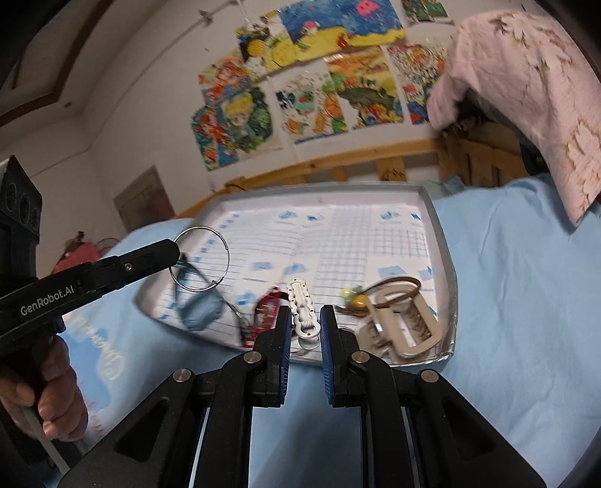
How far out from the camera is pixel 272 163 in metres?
1.058

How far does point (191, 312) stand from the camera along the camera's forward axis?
8.29 inches

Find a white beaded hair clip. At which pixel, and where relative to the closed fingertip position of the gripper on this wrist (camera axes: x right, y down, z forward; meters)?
[302,306], offset (-0.001, -0.005, 0.006)

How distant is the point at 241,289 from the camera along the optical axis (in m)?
0.244

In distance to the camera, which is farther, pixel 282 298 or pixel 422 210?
pixel 422 210

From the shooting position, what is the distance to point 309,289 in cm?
22.3

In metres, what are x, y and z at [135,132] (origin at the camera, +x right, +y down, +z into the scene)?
(-1.215, -0.877, 1.179)

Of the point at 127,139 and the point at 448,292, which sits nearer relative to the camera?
the point at 448,292

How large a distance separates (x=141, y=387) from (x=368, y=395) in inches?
9.64

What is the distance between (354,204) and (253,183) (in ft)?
2.887

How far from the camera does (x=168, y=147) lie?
117.2 centimetres

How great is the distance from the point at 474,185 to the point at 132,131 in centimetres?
207.1

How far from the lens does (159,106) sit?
3.359 ft

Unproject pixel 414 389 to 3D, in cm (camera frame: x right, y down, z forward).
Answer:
(3.8, 4.6, 6.2)

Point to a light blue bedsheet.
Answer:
(526, 300)

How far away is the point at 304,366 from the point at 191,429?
0.424 feet

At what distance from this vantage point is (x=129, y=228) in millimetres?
1784

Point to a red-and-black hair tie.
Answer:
(263, 312)

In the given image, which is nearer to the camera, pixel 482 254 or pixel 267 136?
pixel 482 254

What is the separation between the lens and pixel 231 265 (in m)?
0.276
